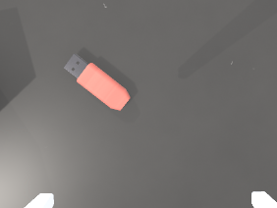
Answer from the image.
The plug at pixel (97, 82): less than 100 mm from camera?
no
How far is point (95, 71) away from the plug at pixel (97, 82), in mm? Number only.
7
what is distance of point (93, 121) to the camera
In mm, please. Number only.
206
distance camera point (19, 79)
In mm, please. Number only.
205
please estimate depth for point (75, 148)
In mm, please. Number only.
211
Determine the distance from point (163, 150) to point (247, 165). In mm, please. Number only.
61
